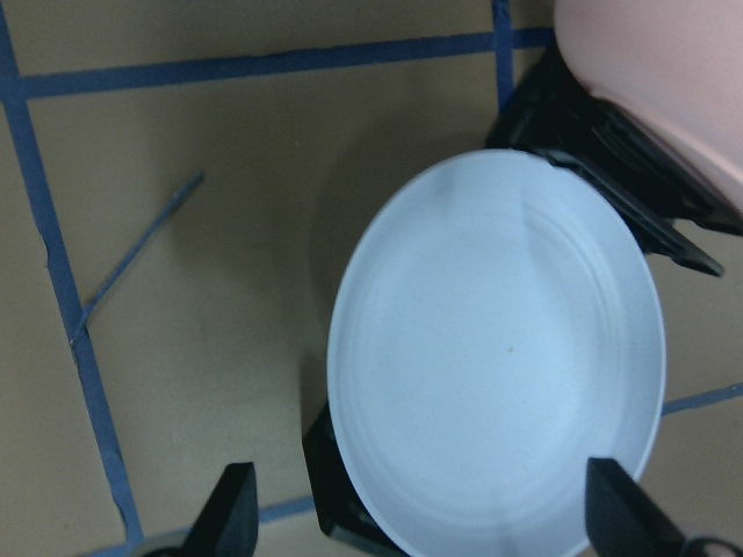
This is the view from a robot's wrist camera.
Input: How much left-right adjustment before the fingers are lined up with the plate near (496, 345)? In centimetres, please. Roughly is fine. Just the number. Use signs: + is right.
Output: 5
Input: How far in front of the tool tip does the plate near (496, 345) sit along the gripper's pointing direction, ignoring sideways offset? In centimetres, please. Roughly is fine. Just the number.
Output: 10
